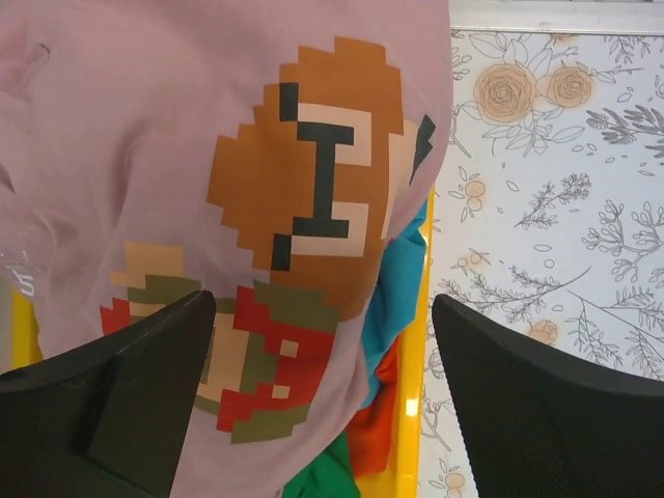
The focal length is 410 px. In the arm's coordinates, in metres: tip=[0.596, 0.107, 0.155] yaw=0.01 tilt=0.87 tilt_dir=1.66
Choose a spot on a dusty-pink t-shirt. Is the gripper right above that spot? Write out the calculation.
Dusty-pink t-shirt: pixel (241, 150)
Going straight down, the gripper lands at: (323, 297)
Offset right in the picture ≈ -0.030 m
Offset up in the picture ≈ 0.056 m
Picture right, in the arm's axes = (cos(yaw), sin(yaw)) = (cos(0.01), sin(0.01)) = (1.000, 0.010)
Picture up, in the arm's axes = (-sin(yaw), cos(yaw)) = (-0.010, 1.000)
Move = offset right * picture right + offset up * picture up = -0.030 * (1.000, 0.010) + 0.056 * (-0.010, 1.000) = (-0.031, 0.056) m
Goal = tip + move = (0.596, 0.107) + (-0.031, 0.056) = (0.565, 0.163) m
Distance to move = sqrt((-0.031)^2 + 0.056^2) = 0.064 m
Lined up (within 0.02 m)? 0.064 >= 0.02, so no
